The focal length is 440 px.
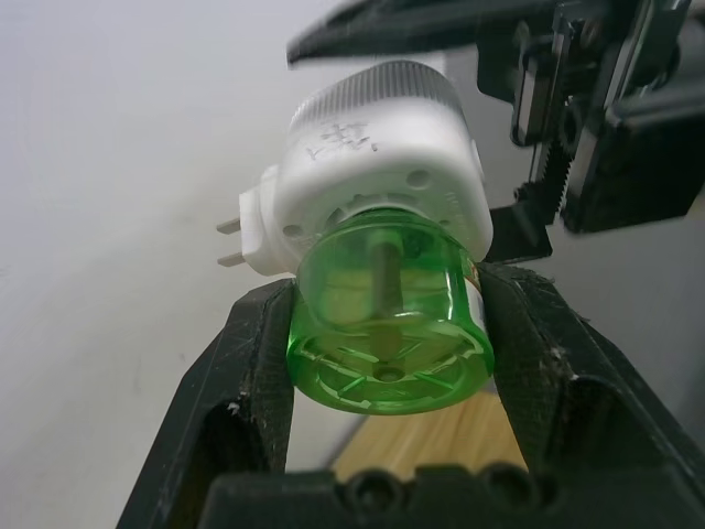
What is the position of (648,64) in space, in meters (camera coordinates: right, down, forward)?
(0.076, -0.051, 0.109)

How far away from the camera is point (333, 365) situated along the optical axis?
8.8cm

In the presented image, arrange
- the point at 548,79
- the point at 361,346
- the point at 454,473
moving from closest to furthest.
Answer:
the point at 454,473, the point at 361,346, the point at 548,79

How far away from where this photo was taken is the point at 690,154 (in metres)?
0.109

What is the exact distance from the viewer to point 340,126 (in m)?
0.096

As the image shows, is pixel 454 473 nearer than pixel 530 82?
Yes

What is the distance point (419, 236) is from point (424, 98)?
0.034 metres

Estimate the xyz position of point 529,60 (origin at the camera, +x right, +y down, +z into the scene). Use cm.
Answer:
(4.9, -5.7, 11.9)

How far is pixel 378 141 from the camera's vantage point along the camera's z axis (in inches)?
3.57

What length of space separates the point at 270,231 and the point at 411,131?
4.4 centimetres

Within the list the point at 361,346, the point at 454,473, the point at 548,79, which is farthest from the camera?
the point at 548,79

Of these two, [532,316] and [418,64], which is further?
[418,64]

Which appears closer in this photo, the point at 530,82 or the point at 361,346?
the point at 361,346

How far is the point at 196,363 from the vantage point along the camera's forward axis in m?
0.072

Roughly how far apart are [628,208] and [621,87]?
0.106ft

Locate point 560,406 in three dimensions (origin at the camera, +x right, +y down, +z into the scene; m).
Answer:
(0.031, 0.021, 0.065)

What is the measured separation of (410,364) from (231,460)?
38 millimetres

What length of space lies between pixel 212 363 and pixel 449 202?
6.2 centimetres

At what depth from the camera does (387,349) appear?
84mm

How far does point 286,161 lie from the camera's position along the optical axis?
0.331 ft

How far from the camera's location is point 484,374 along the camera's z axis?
0.088 meters

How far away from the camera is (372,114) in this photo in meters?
0.096
